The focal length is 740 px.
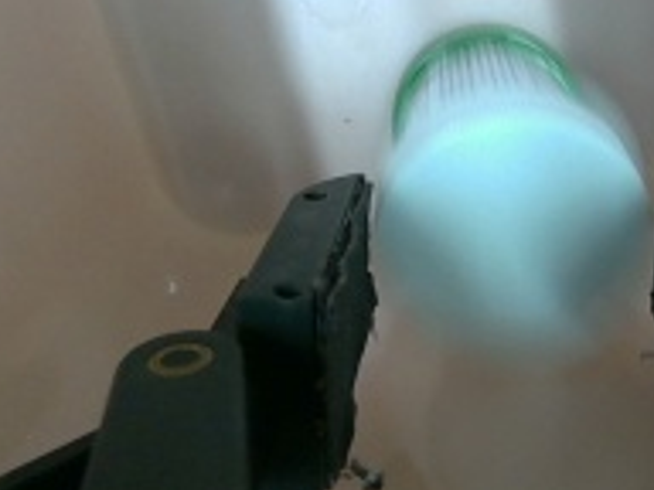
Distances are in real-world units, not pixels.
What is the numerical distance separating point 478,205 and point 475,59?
3.7 centimetres

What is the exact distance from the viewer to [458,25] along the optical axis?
0.492 feet

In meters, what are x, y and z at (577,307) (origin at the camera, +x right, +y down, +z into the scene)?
(0.038, 0.010, 0.110)

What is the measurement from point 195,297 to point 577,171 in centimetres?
11.5

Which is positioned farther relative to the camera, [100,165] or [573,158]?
[100,165]

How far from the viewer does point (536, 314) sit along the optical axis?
0.118 m

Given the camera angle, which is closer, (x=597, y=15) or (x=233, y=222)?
(x=597, y=15)

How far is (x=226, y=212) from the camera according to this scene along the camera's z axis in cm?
17.7

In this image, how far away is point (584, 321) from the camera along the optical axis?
0.371 feet

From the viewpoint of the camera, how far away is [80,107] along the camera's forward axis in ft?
0.555

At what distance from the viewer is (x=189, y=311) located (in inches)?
7.57

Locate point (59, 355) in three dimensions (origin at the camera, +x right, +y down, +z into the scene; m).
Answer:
(-0.066, 0.027, 0.202)

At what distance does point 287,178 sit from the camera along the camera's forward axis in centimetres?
17.1

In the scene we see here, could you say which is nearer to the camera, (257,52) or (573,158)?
(573,158)

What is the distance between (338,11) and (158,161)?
54 mm

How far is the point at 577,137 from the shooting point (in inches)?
3.84

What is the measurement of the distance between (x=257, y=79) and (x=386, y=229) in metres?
0.069
